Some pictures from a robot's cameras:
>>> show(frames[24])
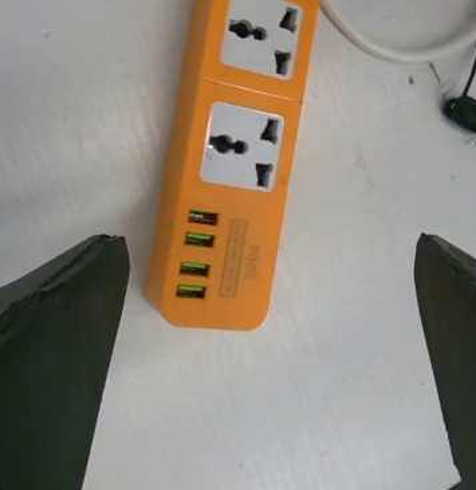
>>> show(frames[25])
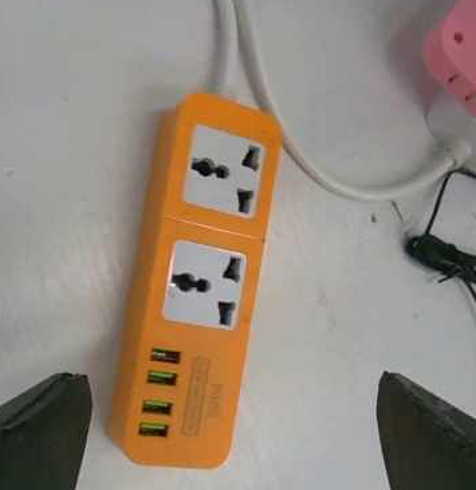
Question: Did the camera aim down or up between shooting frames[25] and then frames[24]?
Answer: down

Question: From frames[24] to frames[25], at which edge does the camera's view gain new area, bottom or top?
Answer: top

